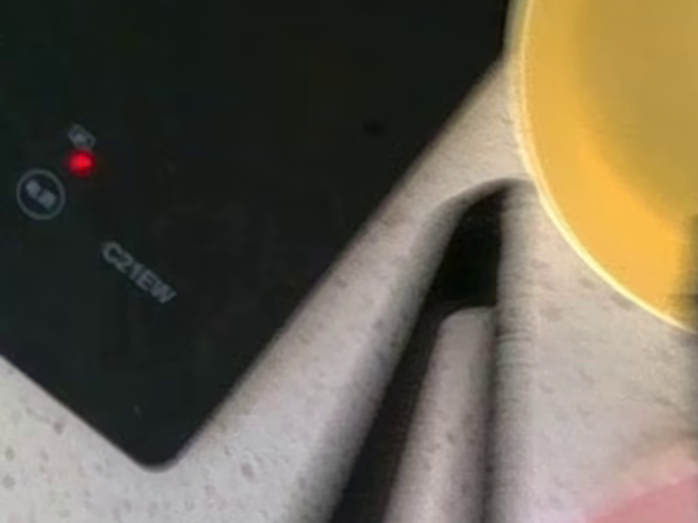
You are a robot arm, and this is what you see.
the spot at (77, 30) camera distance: 28.5 cm.
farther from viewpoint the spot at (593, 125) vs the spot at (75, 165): The spot at (75, 165).
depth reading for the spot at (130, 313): 29.8 cm.
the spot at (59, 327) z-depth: 30.3 cm.
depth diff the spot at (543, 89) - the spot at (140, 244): -6.4 cm.
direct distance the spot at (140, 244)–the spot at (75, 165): 2.6 cm.
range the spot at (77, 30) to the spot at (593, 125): 13.2 cm.
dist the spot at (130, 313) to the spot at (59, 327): 2.1 cm.
